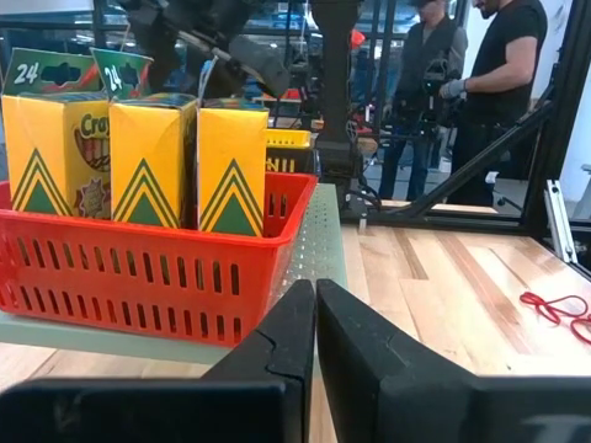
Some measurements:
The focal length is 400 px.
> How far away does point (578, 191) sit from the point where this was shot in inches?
about 83.5 in
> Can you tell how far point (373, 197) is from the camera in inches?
about 30.8 in
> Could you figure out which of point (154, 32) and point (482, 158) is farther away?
point (482, 158)
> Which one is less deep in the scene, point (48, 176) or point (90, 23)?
point (48, 176)
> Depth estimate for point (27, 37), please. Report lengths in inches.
about 187.5 in
